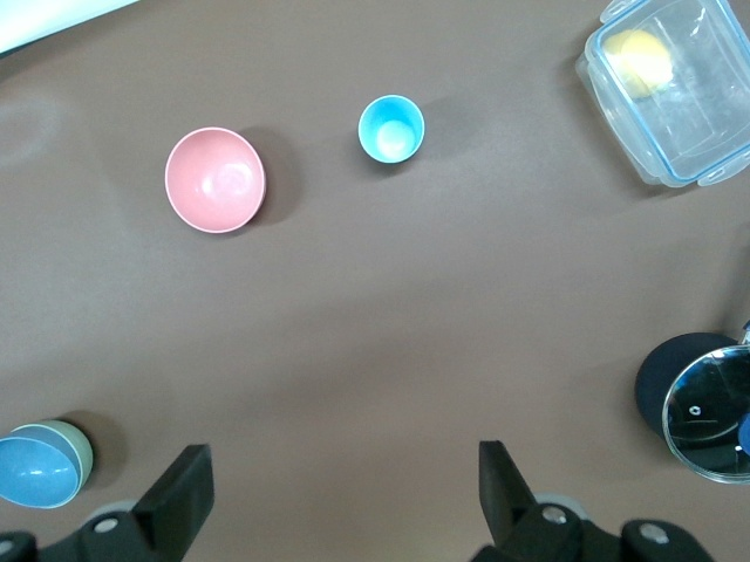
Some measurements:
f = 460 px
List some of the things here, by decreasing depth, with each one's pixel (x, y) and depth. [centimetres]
blue bowl: [38, 467], 67.1 cm
pink bowl: [215, 178], 62.8 cm
blue cup: [391, 128], 59.9 cm
black pot: [693, 390], 53.0 cm
clear plastic container: [670, 79], 52.7 cm
yellow ball: [640, 60], 51.9 cm

